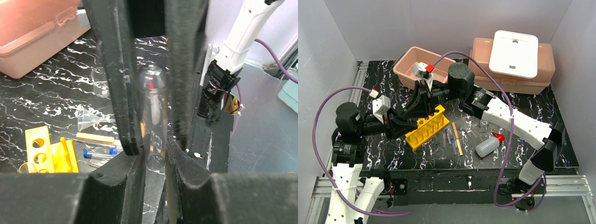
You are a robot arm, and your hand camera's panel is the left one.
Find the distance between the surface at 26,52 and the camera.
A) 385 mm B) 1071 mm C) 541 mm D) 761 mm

C) 541 mm

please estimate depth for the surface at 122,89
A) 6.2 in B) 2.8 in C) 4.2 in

B) 2.8 in

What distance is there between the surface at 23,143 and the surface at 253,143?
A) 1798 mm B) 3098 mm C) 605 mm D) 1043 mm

C) 605 mm

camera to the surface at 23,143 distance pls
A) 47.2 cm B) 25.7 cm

A) 47.2 cm

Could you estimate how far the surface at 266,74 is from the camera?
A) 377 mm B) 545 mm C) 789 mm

C) 789 mm

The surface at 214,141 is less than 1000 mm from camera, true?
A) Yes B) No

A) Yes

